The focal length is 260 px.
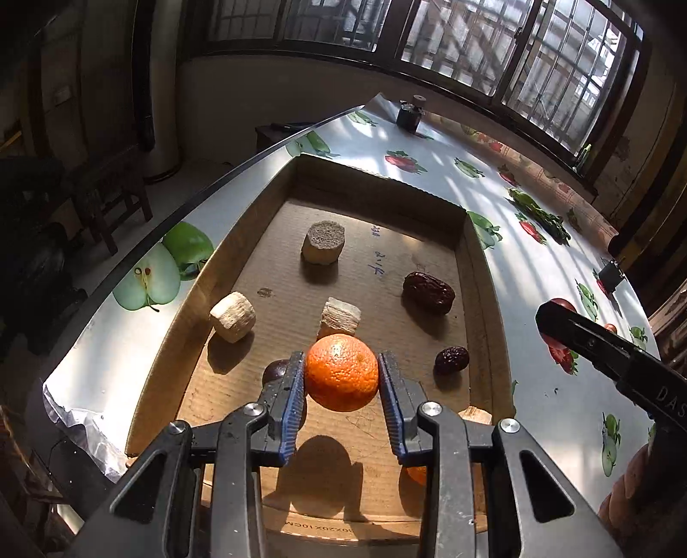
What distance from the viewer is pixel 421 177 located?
38.3cm

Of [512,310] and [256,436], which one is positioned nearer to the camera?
[256,436]

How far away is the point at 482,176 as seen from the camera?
489 millimetres

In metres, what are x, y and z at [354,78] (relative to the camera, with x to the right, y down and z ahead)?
(0.061, -1.045, 1.003)

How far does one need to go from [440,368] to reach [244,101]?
5.556 ft

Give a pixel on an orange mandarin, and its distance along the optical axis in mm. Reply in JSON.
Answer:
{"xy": [342, 371], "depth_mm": 104}

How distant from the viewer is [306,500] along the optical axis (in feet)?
0.366

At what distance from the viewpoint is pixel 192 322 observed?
0.454ft

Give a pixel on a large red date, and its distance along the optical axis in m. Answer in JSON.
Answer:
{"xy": [428, 292], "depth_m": 0.200}

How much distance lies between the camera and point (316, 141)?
346mm

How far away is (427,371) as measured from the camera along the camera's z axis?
178 mm

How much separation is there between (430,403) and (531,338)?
22.9 centimetres

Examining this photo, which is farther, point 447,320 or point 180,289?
point 447,320

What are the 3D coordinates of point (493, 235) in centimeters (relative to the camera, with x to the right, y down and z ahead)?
(21.7, -7.8, 33.1)

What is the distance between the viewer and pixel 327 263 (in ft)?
0.701

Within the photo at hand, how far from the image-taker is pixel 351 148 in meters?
0.392

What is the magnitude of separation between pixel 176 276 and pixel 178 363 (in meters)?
0.077

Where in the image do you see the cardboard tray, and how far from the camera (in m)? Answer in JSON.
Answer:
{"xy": [477, 275], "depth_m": 0.227}

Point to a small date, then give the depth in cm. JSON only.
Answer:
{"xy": [452, 359], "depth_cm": 17.1}

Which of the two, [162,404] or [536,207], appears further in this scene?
[536,207]

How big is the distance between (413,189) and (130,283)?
0.281 metres
